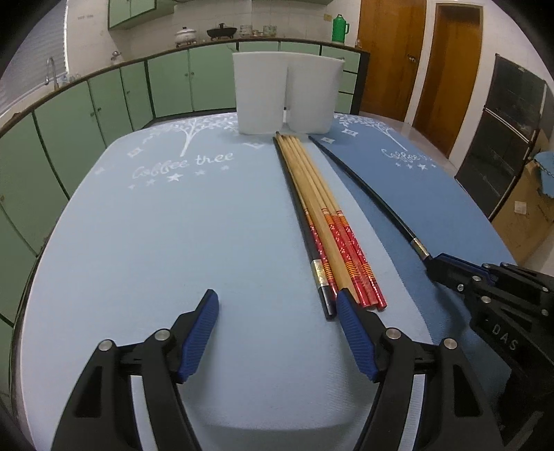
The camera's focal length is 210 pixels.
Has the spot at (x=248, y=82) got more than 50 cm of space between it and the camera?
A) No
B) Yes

A) No

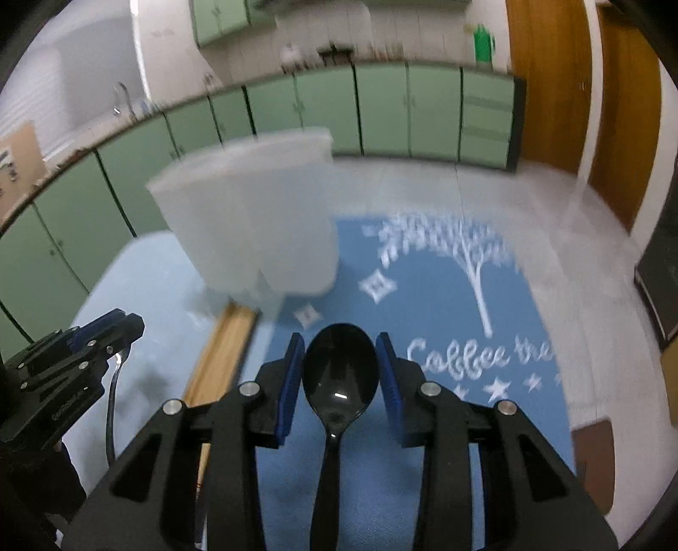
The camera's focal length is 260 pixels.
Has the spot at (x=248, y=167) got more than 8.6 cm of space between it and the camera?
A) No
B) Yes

B) Yes

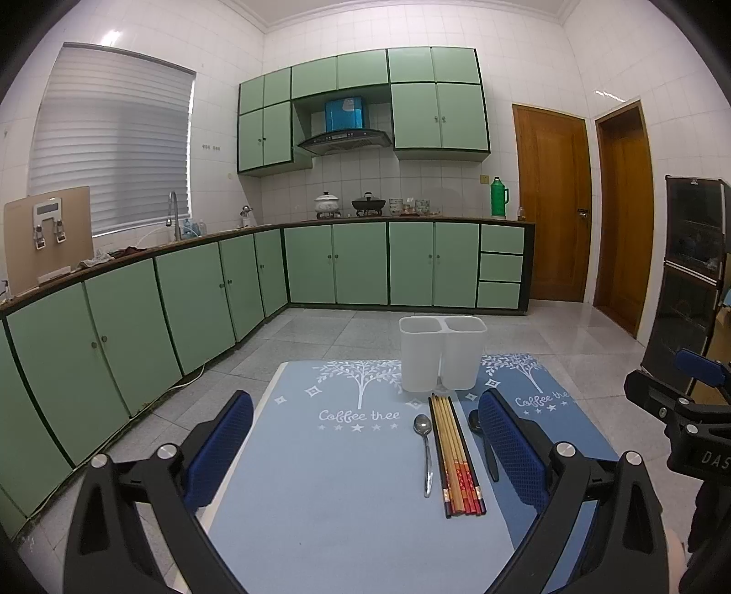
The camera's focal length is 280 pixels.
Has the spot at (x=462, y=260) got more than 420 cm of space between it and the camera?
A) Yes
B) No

B) No

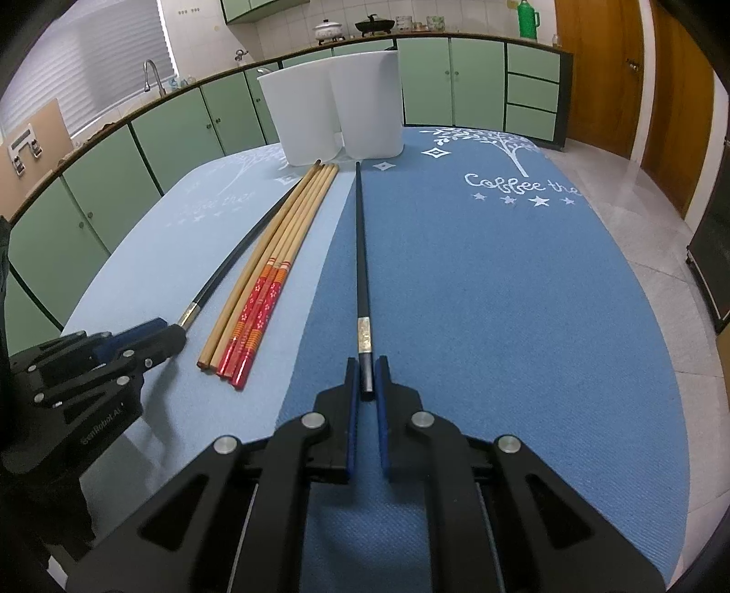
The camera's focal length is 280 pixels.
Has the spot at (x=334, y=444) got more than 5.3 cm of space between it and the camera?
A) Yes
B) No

A) Yes

